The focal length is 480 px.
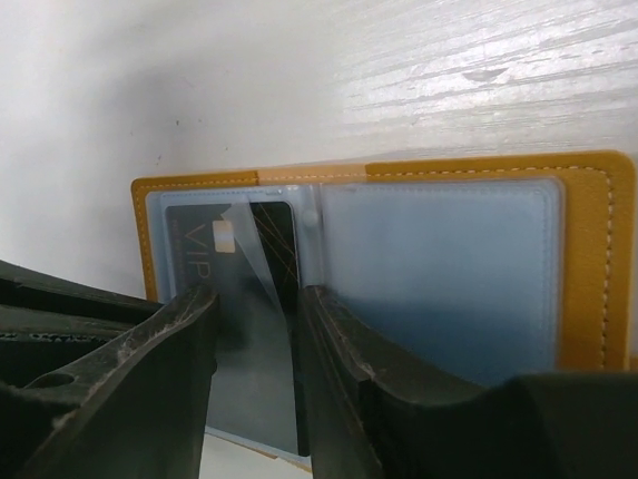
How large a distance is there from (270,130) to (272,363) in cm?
7.7

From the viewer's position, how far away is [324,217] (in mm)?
142

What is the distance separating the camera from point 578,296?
113 mm

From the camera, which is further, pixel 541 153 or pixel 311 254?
pixel 311 254

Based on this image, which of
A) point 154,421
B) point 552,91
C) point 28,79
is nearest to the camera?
point 154,421

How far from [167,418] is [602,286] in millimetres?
95

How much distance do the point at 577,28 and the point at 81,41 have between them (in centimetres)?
18.6

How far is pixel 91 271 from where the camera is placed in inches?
8.75

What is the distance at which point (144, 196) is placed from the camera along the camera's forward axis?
0.598ft

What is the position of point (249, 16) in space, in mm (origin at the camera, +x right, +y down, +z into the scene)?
(-22, -71, 151)

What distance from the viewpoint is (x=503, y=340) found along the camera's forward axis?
123 mm

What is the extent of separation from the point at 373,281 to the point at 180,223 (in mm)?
74

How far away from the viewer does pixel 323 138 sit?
145mm

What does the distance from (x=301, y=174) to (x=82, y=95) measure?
12.2 centimetres

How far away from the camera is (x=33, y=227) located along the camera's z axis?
245 mm

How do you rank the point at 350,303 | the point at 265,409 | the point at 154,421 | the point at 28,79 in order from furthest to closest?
the point at 28,79, the point at 265,409, the point at 350,303, the point at 154,421

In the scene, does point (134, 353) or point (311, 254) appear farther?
point (311, 254)

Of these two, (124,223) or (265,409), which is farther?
(124,223)

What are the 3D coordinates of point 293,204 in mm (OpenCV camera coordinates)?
(-8, -11, 145)

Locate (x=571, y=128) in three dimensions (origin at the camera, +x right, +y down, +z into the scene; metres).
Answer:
(0.055, -0.024, 0.112)

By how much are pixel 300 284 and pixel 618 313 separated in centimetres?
8.0

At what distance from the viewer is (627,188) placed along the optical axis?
0.106 metres

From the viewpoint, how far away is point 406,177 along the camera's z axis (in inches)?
5.10
